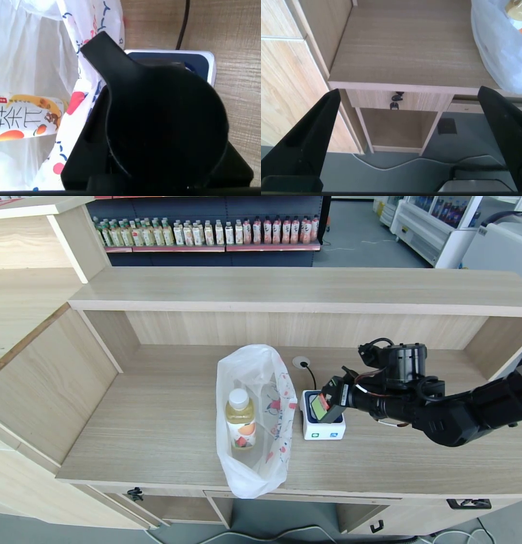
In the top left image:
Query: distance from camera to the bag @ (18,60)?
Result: 28.2 cm or so.
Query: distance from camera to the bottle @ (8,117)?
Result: 20.8 cm or so.
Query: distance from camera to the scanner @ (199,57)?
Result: 21.5 cm or so.
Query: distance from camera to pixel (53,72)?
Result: 30.6 cm or so.
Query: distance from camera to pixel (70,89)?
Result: 29.7 cm or so.
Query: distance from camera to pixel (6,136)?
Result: 21.3 cm or so.
